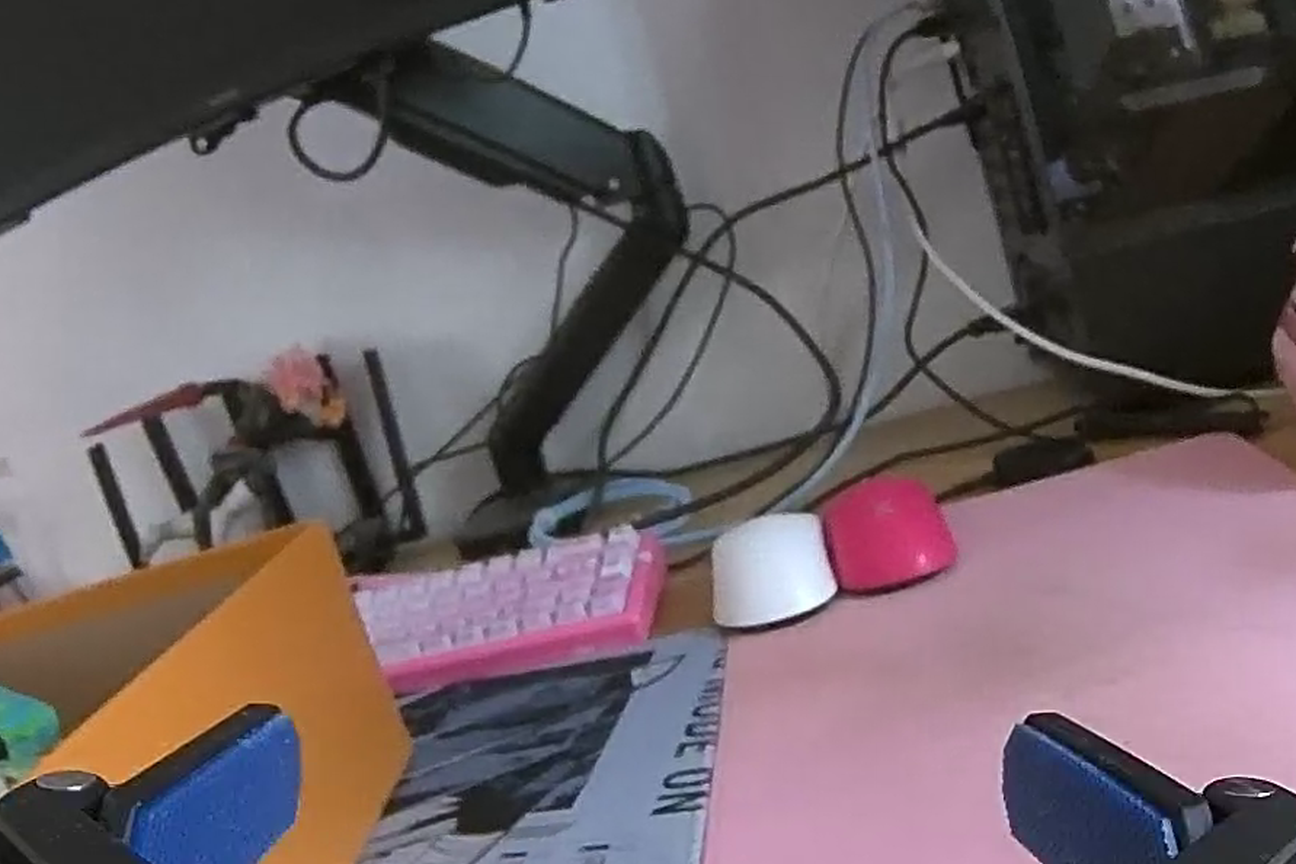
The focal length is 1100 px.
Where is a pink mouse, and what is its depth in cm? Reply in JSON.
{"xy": [893, 538], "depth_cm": 49.4}
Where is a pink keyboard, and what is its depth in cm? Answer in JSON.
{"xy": [508, 604], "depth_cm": 56.1}
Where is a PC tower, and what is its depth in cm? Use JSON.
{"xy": [1206, 37], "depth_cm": 55.7}
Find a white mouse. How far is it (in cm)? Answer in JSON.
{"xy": [777, 575], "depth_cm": 49.9}
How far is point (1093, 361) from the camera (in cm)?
58.8
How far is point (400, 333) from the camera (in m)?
0.832
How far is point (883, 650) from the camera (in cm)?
43.4
